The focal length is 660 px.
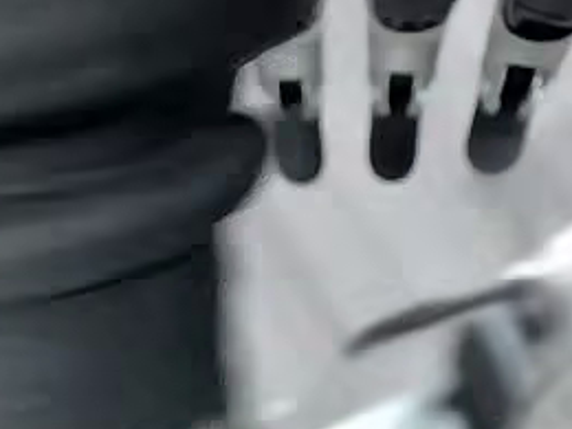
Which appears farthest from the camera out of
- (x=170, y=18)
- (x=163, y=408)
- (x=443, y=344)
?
(x=443, y=344)

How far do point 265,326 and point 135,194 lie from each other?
0.495 m

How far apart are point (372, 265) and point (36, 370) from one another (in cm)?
48.9

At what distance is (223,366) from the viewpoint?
0.127m

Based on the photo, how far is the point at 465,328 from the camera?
535 millimetres

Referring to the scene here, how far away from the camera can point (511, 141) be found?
0.184m

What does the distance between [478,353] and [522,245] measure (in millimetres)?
99

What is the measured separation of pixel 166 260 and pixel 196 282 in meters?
0.010

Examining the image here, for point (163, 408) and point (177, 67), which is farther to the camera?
point (163, 408)

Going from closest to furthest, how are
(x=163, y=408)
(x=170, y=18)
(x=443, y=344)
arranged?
1. (x=170, y=18)
2. (x=163, y=408)
3. (x=443, y=344)

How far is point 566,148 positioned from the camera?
0.562 m

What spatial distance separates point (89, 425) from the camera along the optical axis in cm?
8.1

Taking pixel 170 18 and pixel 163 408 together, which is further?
pixel 163 408

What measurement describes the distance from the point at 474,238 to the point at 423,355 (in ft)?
0.353

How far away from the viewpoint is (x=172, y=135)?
0.063m

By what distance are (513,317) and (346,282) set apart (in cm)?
14.1

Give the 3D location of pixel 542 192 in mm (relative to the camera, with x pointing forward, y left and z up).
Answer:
(556, -219, 18)

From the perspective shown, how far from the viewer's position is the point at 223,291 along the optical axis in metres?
0.121

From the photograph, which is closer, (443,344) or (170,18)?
(170,18)

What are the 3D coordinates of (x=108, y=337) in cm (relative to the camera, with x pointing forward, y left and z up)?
(7.2, 1.9, -1.4)

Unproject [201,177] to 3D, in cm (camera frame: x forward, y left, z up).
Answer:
(6.5, 0.8, 0.3)

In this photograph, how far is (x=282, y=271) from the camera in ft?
1.819

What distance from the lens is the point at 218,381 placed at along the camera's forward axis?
12.8cm
